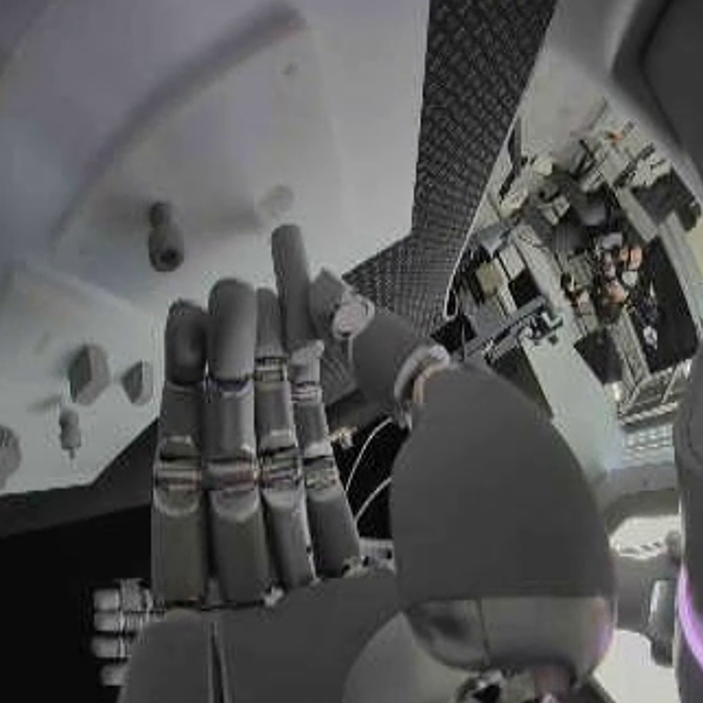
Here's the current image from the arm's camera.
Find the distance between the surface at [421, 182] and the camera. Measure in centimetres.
18.9 cm

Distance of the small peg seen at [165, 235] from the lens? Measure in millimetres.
91 mm

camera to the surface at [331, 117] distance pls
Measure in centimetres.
11.2 cm

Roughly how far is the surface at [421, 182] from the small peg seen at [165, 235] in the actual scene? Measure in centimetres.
16.0 cm

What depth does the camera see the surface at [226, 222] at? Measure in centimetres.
12.5 cm

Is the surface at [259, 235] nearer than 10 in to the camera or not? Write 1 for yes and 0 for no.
1

